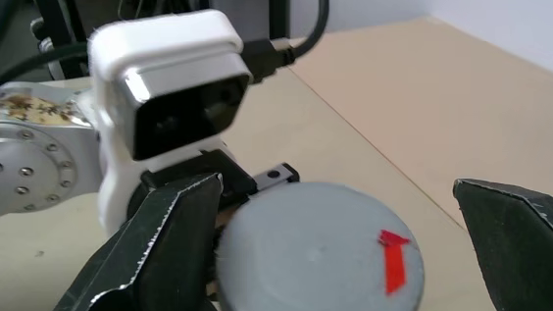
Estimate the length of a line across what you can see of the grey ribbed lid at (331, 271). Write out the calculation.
Physical size ≈ 4.7 cm
Endpoints: (218, 246), (422, 291)
Apparent size = √((422 − 218)² + (291 − 246)²) = 209 px
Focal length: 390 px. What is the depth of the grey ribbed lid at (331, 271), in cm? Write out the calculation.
Distance = focal length × physical size ÷ apparent size = 390 × 4.7 ÷ 209 = 8.8 cm
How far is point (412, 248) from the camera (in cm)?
9.0
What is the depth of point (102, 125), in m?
0.140
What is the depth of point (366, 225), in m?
0.094
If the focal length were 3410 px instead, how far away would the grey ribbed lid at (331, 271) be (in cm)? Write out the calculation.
Distance = focal length × physical size ÷ apparent size = 3410 × 4.7 ÷ 209 = 76.7 cm
